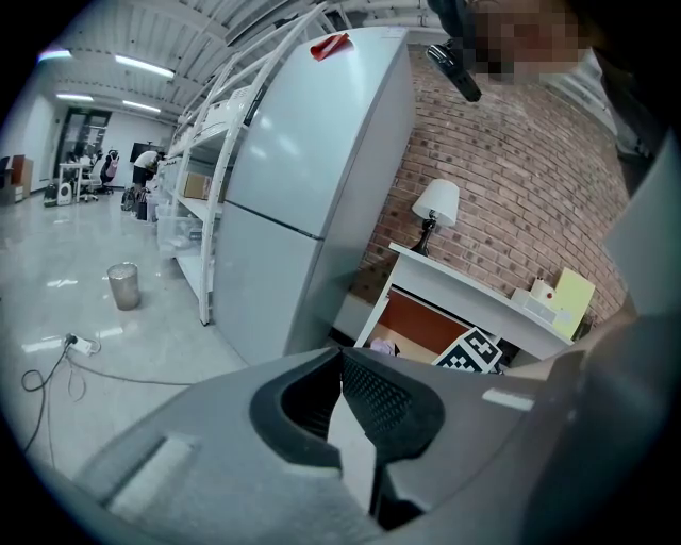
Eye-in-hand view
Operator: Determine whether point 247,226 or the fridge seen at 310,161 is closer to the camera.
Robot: the fridge seen at 310,161
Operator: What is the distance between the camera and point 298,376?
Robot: roughly 6.9 centimeters
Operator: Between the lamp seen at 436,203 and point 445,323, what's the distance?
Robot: roughly 49.7 centimeters
